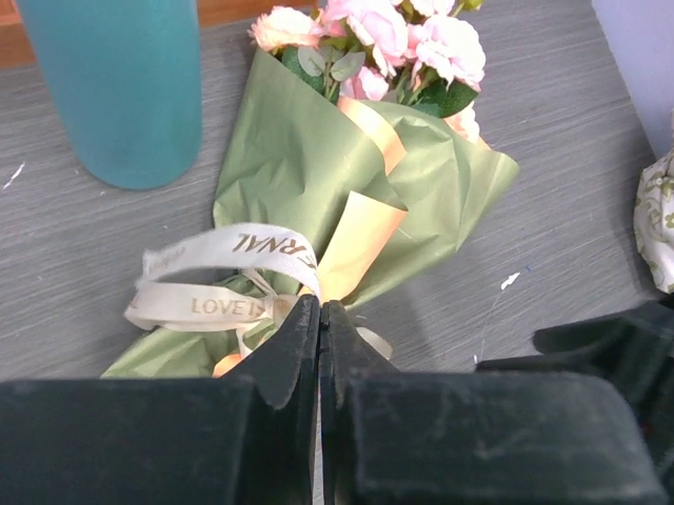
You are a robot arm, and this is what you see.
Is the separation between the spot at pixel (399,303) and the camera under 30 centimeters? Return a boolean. false
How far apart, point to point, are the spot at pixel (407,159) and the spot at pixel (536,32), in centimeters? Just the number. 32.6
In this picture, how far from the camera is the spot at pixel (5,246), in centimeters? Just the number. 32.1
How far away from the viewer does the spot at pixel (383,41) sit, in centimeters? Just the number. 33.9
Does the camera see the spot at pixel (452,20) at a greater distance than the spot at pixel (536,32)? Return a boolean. false
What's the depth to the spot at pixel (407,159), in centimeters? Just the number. 35.1
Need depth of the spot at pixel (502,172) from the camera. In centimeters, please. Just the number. 39.3
